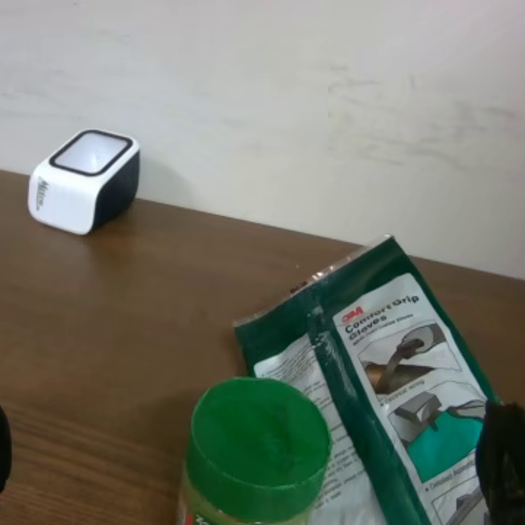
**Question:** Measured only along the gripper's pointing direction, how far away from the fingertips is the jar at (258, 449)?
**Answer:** 8.1 cm.

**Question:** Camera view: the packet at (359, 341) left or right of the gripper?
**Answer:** Right.

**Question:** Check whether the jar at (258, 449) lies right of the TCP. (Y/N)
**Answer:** Y.

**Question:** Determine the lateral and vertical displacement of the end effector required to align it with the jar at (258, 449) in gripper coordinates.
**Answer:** Right 1.2 cm, down 8.9 cm.

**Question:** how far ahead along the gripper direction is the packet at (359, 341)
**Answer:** 17.5 cm.

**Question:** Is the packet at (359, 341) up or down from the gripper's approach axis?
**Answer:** Down.

